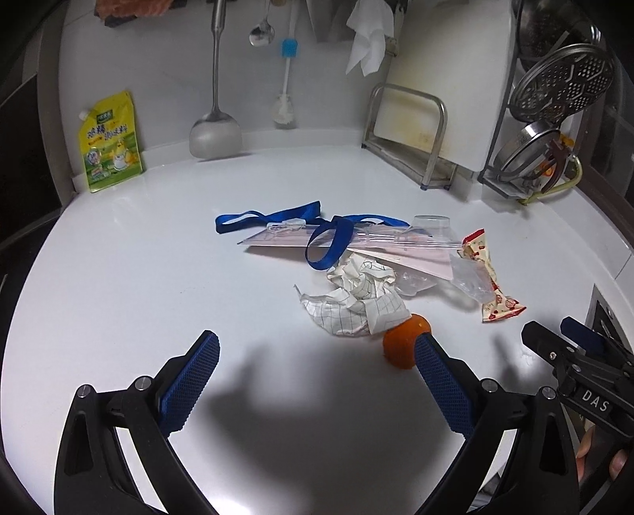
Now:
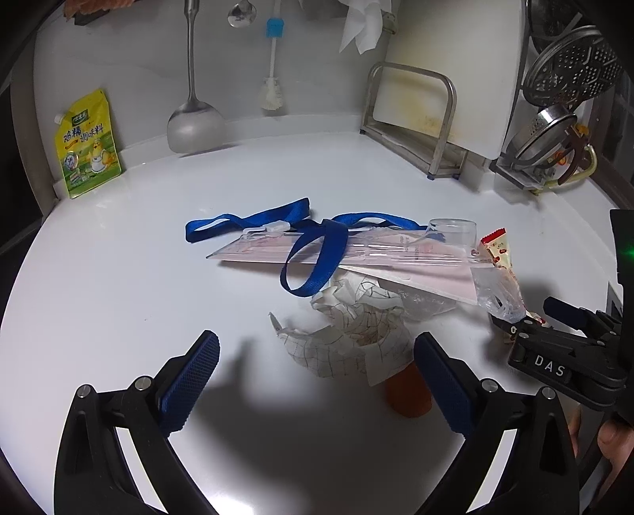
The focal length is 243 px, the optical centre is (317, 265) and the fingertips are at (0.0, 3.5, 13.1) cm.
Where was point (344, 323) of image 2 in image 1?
[351, 287]
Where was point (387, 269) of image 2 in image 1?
[383, 252]
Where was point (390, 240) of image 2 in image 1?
[385, 232]
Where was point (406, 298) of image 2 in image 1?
[398, 274]
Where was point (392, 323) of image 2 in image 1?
[387, 289]
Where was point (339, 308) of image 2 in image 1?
[347, 278]
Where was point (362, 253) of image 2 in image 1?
[364, 240]
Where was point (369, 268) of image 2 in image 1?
[369, 251]
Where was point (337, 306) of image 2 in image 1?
[346, 277]
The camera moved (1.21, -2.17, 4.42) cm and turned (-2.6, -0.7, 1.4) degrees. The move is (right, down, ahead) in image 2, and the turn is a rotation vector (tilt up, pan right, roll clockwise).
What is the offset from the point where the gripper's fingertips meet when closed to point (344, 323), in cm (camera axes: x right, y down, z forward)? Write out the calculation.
In image 1: (351, 287)
Lens distortion: small
With the camera's turn undone = (351, 287) rotated by (2.6, 0.7, -1.4) degrees = (354, 275)
Parallax in y = 275 - 323 = -48 px
Pixels from centre = 275 - 265 = 10 px
Depth = (focal length × move down - pixels from centre × move ahead) / parallax = (243 × (-2.17) - 10 × 4.42) / (-48) = (-527.31 - 44.2) / (-48) = -571.51 / (-48) = 11.9 cm
Right of the camera = (x - centre x) × depth / focal length = (344 - 317) × 11.9 / 243 = 1.3 cm
Down from the camera = (y - centre y) × depth / focal length = (323 - 265) × 11.9 / 243 = 2.8 cm
Offset = (right, down, depth) - fingertips = (1.3, 2.8, 11.9) - (0.0, 3.5, 13.1) = (1.3, -0.7, -1.2) cm
Between the fingers? yes
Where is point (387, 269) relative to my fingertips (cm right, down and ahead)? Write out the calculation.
In image 1: (383, 252)
Lens distortion: small
With the camera's turn undone = (383, 252) rotated by (2.6, 0.7, -1.4) degrees = (386, 239)
Parallax in y = 239 - 269 = -30 px
Pixels from centre = 239 - 265 = -26 px
Depth = (focal length × move down - pixels from centre × move ahead) / parallax = (243 × (-2.17) - (-26) × 4.42) / (-30) = (-527.31 - (-114.92)) / (-30) = -412.39 / (-30) = 13.7 cm
Right of the camera ≈ 4.1 cm
Down from the camera ≈ 0.3 cm
Offset = (right, down, depth) - fingertips = (4.1, 0.3, 13.7) - (0.0, 3.5, 13.1) = (4.1, -3.2, 0.6) cm
Between the fingers? no
